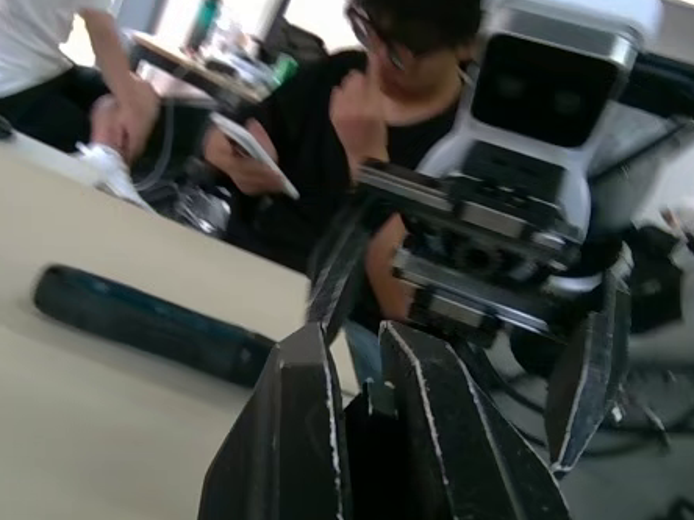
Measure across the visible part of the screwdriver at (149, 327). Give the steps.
Real span ~ 3.6 cm
Edges: (141, 350), (160, 299)
Span in the image = sqrt((160 - 141)**2 + (350 - 299)**2) = 54 px
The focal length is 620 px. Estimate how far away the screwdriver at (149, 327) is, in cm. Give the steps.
Depth = focal length * real span / span in the image = 620 * 3.6 / 54 = 41.3 cm
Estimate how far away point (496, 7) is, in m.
0.172
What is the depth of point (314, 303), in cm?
17.2
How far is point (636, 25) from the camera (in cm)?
16.3
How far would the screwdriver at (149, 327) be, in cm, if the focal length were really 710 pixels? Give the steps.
Depth = focal length * real span / span in the image = 710 * 3.6 / 54 = 47.3 cm
